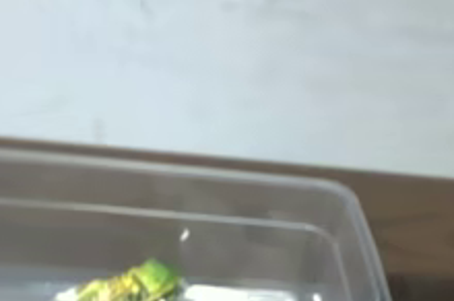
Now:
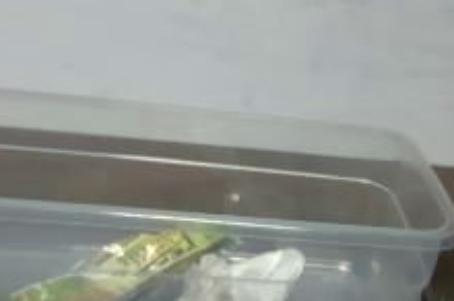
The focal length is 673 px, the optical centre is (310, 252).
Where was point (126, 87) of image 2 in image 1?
[80, 97]
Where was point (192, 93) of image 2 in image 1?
[147, 103]
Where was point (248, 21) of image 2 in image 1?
[202, 35]
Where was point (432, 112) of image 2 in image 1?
[385, 123]
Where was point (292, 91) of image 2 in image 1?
[246, 102]
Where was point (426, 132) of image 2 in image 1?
[378, 142]
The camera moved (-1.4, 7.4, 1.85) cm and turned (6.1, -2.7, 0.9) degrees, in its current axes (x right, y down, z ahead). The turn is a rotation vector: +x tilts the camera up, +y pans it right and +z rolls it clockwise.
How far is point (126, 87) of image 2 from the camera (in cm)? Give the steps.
Match in image 1: (80, 97)
Lens distortion: small
Corrected for the turn = (80, 97) rotated by (-6.1, 2.7, -0.9) degrees = (117, 176)
Disparity in y = 176 - 87 = 89 px
Pixels from centre = 176 - 252 = -76 px
Depth = (focal length * move down - pixels from centre * move ahead) / disparity = (673 * 7.4 - (-76) * 1.85) / 89 = (4980.2 - (-140.6)) / 89 = 5120.8 / 89 = 57.5 cm
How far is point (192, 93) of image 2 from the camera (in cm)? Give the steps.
Match in image 1: (147, 103)
Lens distortion: small
Corrected for the turn = (147, 103) rotated by (-6.1, 2.7, -0.9) degrees = (181, 180)
Disparity in y = 180 - 93 = 87 px
Pixels from centre = 180 - 252 = -72 px
Depth = (focal length * move down - pixels from centre * move ahead) / disparity = (673 * 7.4 - (-72) * 1.85) / 87 = (4980.2 - (-133.2)) / 87 = 5113.4 / 87 = 58.8 cm
